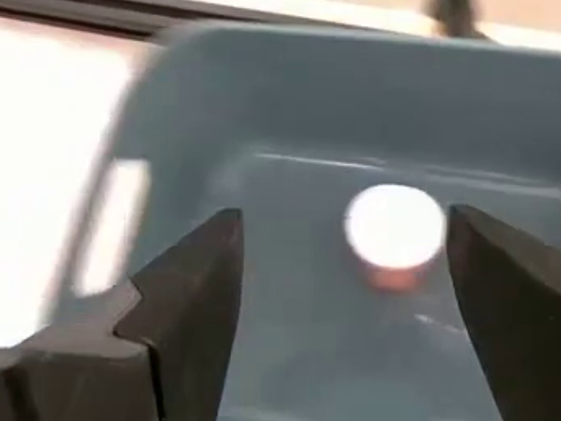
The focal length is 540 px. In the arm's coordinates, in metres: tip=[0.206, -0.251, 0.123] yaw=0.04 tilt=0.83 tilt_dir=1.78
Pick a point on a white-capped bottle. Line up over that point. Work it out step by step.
White-capped bottle: pixel (396, 230)
Spot straight below the gripper: (386, 318)
Gap right in the image ≈ 0.007 m
Gap up in the image ≈ 0.018 m
Image right, in the arm's axes = (cos(yaw), sin(yaw)) = (cos(0.04), sin(0.04)) = (0.999, 0.040)
Image up, in the arm's axes = (-sin(yaw), cos(yaw)) = (-0.040, 0.999)
Move = gap right * image right + gap up * image up = 0.007 * (0.999, 0.040) + 0.018 * (-0.040, 0.999) = (0.006, 0.018) m
Goal = tip + move = (0.206, -0.251) + (0.006, 0.018) = (0.212, -0.233) m
Distance to move = sqrt(0.006^2 + 0.018^2) = 0.019 m
Lined up before moving (within 0.02 m)? 0.019 < 0.02, so yes
